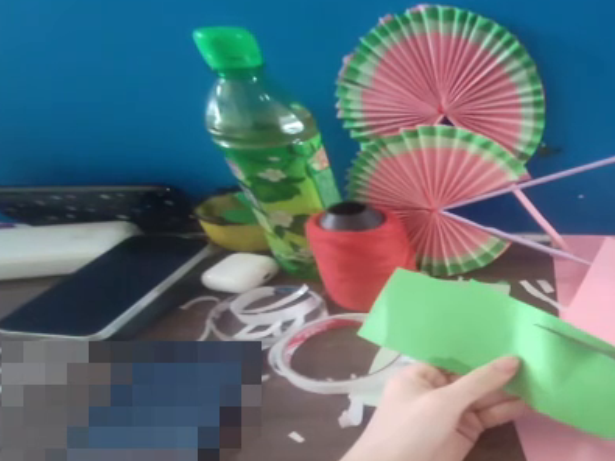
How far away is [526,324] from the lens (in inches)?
9.27

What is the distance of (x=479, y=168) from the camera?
1.269 feet

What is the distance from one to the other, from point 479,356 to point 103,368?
0.223 meters

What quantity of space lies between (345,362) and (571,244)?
0.230 meters

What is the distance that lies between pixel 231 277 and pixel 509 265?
221 mm

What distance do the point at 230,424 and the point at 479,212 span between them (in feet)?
0.977

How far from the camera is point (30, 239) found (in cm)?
53.2

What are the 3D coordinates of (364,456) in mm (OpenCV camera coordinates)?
(16, 131, 213)

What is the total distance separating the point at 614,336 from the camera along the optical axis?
0.293 metres

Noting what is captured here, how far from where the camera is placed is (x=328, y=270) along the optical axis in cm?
38.2

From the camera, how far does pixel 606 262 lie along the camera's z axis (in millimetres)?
355

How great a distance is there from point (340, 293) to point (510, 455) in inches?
7.88

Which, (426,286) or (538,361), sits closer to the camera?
(538,361)

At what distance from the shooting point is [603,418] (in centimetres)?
19.8

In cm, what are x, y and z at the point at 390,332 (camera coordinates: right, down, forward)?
(3.7, 6.6, 26.6)

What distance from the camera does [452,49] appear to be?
0.372 meters

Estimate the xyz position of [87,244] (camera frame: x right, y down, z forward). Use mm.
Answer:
(-158, 23, 506)

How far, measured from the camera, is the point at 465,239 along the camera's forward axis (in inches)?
15.84

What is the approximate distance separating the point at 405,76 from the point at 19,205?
345mm
